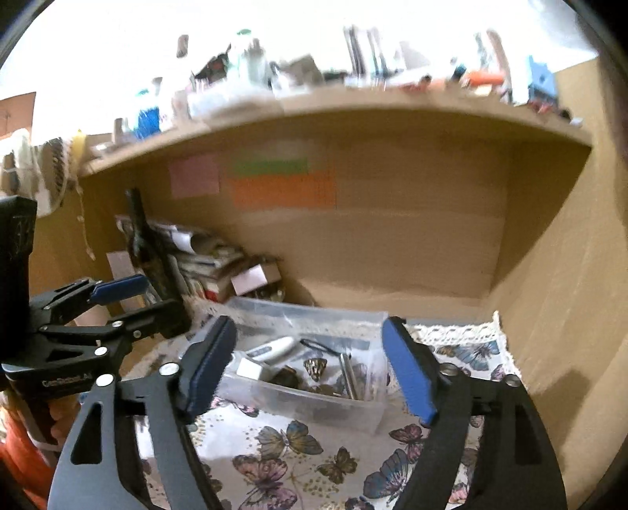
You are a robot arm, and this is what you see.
Find the difference in distance from the camera, the metal rod at <347, 375> versus the cluttered shelf at <334, 102>. (in meters)

0.160

I want to know how far the metal rod at <347, 375> is from the cluttered shelf at <334, 102>. (in meters)

0.332

Along the viewing direction, how far away is the white block at <249, 369>, in meters?

0.291

Estimate the distance between the camera and the butterfly-print cloth at <298, 463>. (in meters)

0.199

The small box at <255, 279> is how far from the camera, in meters?

0.430

